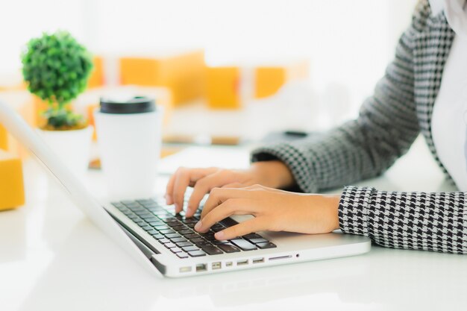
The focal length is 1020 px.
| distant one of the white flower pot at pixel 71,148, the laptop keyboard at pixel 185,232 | The white flower pot. |
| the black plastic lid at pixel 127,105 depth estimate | 5 feet. |
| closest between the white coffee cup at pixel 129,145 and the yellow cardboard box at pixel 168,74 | The white coffee cup. |
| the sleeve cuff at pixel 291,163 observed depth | 5 feet. |
